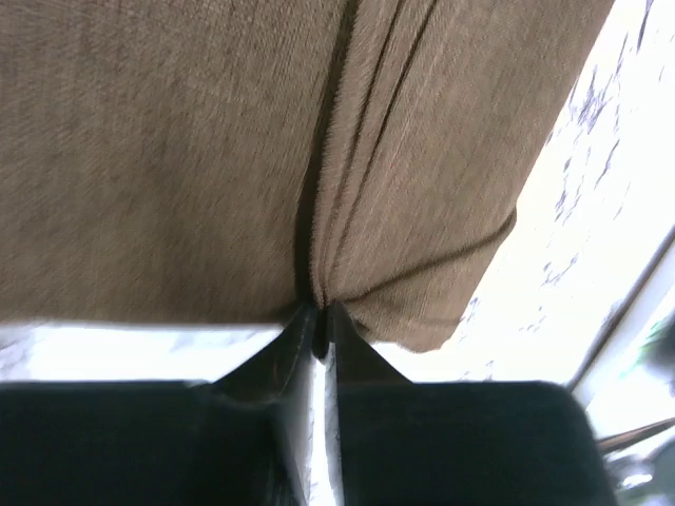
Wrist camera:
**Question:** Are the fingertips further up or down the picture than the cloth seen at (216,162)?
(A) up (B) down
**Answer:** B

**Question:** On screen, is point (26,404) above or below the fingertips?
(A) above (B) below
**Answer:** B

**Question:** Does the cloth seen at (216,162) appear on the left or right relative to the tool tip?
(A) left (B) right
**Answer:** A

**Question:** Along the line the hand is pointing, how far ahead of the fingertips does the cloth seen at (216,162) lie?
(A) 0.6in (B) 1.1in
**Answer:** A

